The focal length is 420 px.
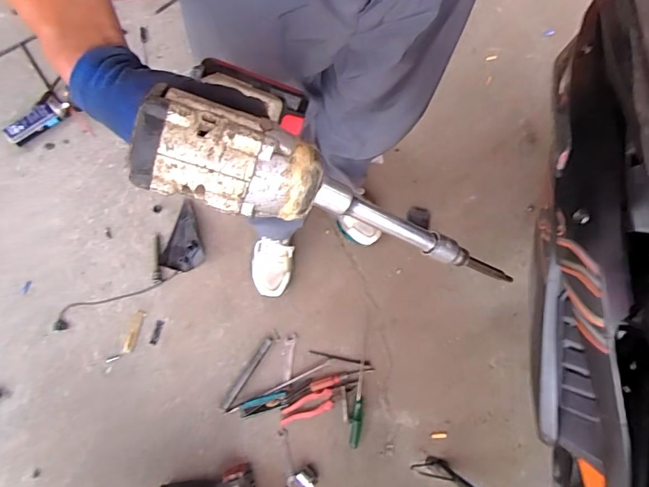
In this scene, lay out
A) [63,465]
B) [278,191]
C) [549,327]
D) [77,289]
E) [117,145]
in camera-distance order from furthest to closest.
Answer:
[117,145] → [77,289] → [63,465] → [549,327] → [278,191]

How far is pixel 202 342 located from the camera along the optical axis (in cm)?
95.7

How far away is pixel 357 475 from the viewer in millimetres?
879

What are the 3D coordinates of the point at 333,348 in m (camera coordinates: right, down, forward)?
(0.020, 0.240, 0.965)

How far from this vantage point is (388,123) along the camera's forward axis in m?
0.73

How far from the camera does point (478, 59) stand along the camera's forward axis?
47.74 inches

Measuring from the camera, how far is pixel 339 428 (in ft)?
2.98

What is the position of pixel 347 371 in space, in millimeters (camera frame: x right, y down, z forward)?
(51, 285, 944)

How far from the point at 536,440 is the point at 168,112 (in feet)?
3.23

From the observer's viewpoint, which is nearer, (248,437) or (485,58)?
(248,437)

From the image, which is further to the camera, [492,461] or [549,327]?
[492,461]

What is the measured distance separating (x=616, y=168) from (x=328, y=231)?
0.69 m

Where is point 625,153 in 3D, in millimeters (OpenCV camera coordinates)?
(274, -82, 391)

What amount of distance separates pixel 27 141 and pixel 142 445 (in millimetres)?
790

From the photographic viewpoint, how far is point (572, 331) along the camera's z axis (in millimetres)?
467

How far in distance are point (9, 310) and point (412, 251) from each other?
94.6 centimetres

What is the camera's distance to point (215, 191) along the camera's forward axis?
246 millimetres

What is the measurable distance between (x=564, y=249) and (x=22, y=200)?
3.721ft

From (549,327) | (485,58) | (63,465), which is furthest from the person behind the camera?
(485,58)

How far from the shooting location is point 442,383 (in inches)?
37.37

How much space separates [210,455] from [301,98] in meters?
0.76

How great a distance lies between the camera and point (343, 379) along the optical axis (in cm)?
93.4

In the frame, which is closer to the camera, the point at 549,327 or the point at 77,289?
the point at 549,327
